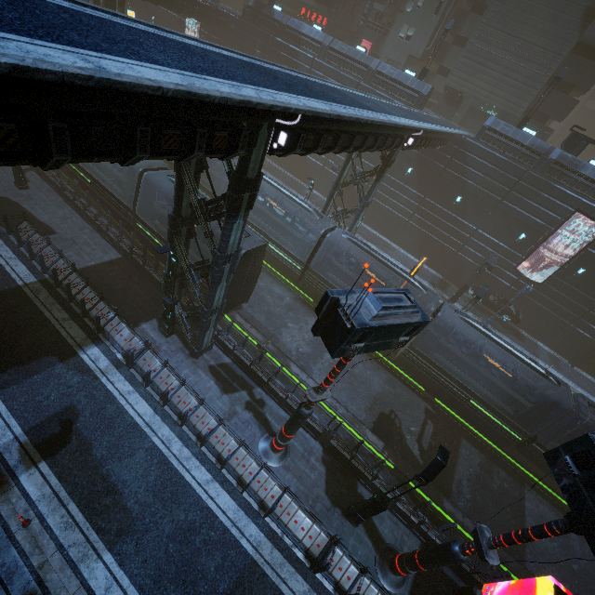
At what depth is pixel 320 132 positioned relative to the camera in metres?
10.1

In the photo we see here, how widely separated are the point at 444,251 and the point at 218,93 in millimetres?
31651

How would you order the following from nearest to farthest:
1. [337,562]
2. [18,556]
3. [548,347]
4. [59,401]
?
1. [18,556]
2. [337,562]
3. [59,401]
4. [548,347]

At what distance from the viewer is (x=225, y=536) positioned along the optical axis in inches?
413

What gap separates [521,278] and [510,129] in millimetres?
13488

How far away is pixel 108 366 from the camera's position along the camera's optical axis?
1320cm

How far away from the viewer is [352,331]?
658 centimetres

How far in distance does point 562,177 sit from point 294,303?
24.8 m

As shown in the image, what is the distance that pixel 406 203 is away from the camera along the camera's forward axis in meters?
32.0

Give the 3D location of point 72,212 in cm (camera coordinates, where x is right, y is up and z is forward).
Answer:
(-1456, 552, 1930)

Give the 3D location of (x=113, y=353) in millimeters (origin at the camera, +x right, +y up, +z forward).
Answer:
(-8457, -2591, 13703)

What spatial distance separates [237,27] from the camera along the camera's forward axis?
35281mm

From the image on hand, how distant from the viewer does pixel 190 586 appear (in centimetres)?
935

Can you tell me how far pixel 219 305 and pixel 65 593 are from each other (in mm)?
9836

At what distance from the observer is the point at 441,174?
29266 millimetres

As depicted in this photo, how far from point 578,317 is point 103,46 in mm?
37366

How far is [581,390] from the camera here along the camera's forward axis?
2630 cm

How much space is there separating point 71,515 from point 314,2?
2122 inches

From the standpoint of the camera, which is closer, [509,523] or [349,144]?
[349,144]

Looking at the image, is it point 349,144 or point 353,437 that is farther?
point 353,437

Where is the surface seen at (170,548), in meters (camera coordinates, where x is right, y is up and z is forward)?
(-4.18, -8.26, 9.80)

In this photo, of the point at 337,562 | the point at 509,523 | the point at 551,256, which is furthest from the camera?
the point at 551,256

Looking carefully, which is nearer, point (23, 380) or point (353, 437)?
point (23, 380)
